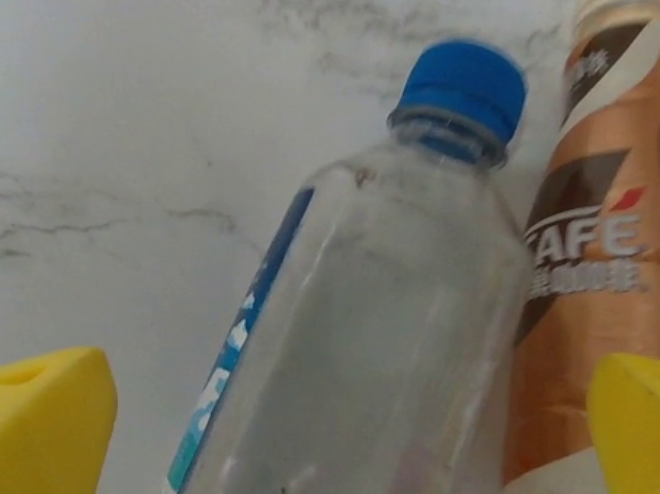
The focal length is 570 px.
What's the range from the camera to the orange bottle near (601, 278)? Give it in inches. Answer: 4.9 in
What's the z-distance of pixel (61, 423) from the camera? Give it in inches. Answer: 3.3 in
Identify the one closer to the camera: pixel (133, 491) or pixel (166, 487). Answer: pixel (166, 487)
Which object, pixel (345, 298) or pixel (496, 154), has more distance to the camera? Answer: pixel (496, 154)
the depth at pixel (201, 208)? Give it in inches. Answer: 6.2 in
